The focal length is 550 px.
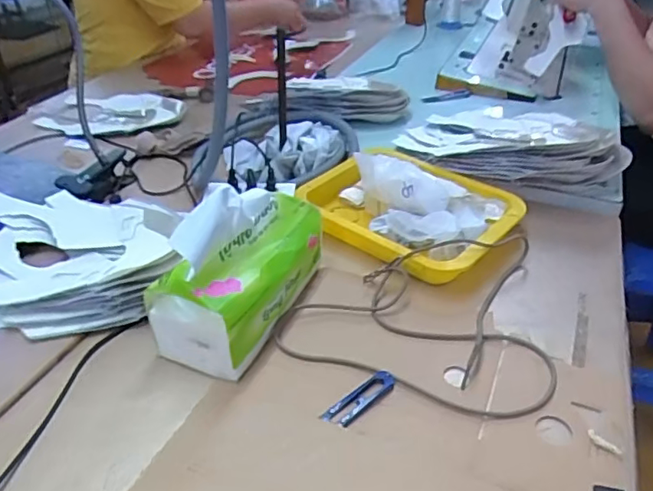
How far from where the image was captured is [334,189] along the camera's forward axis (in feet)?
2.521

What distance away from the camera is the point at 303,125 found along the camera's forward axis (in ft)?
2.696

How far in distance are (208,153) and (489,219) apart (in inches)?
16.02

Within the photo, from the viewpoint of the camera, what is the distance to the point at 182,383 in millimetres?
527

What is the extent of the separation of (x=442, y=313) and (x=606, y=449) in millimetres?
201

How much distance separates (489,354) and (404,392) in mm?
105

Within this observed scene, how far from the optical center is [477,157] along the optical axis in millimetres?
752

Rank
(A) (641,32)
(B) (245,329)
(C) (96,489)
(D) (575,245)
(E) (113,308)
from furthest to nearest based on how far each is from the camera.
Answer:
1. (A) (641,32)
2. (D) (575,245)
3. (E) (113,308)
4. (B) (245,329)
5. (C) (96,489)

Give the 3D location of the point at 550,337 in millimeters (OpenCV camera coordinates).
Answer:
(230, 95, 568)

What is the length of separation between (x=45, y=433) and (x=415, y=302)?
37.8 centimetres

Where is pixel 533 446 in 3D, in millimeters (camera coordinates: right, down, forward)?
(175, 171, 469)

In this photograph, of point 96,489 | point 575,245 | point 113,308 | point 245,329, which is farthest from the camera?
point 575,245

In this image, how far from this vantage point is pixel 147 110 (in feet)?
3.356

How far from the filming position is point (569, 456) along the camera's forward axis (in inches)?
18.12

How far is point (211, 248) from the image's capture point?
496 mm

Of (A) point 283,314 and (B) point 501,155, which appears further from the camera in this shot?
(B) point 501,155

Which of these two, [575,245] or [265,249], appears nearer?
[265,249]

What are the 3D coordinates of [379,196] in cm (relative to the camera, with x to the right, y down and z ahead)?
(6.7, -6.2, 70.6)

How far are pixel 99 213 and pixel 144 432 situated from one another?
0.328m

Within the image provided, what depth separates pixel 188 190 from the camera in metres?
0.794

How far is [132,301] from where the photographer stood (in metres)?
0.570

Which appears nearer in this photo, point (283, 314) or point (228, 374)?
point (228, 374)

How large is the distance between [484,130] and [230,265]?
19.78 inches
